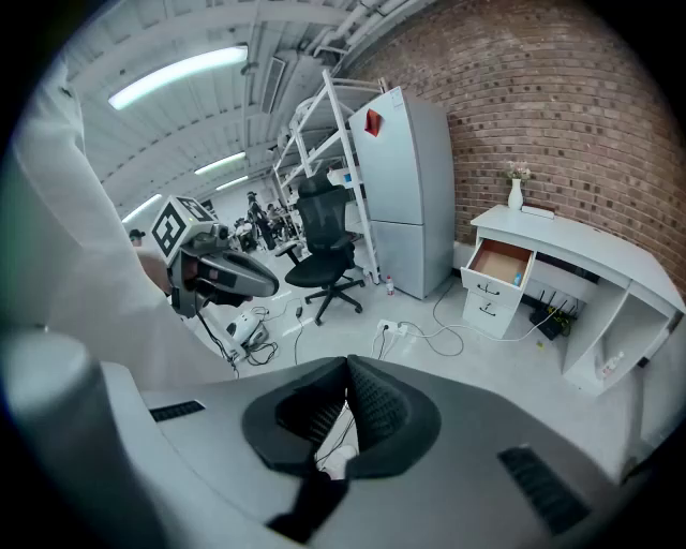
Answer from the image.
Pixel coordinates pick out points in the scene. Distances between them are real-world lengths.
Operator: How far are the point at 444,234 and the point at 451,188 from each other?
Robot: roughly 403 millimetres
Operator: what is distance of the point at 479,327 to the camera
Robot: roughly 970 millimetres
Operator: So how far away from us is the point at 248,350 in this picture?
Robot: roughly 1437 millimetres
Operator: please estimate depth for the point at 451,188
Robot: roughly 1123 millimetres
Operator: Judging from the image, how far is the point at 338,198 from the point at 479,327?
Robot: roughly 1592 millimetres
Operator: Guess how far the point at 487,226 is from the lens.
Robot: roughly 660 millimetres
